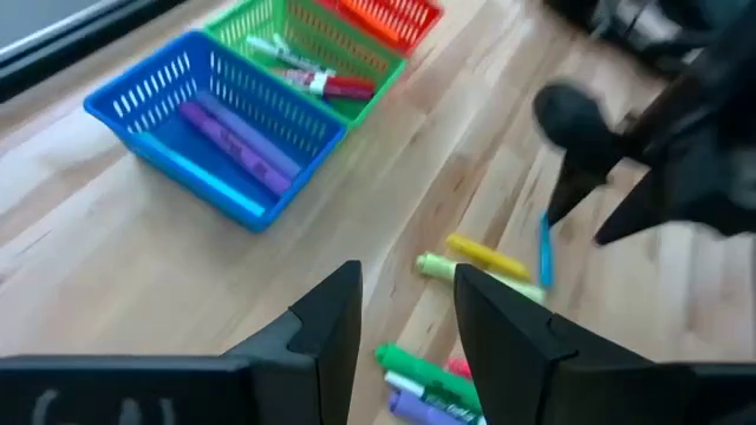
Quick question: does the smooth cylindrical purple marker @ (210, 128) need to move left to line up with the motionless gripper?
No.
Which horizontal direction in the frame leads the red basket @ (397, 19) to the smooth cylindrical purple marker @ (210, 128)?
Left.
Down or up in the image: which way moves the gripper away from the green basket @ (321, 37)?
Down.
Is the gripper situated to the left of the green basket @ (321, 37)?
No.
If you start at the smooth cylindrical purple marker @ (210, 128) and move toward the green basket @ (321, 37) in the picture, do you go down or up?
Up.
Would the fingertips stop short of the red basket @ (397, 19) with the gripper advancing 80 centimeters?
No.
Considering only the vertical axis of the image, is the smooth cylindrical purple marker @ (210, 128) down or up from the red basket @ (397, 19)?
Down.
